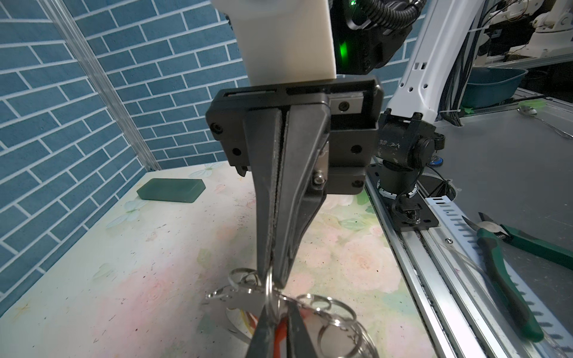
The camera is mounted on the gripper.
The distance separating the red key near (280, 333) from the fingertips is 0.013 m.
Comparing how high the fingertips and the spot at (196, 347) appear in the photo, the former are higher.
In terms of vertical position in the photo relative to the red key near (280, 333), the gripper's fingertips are further up.
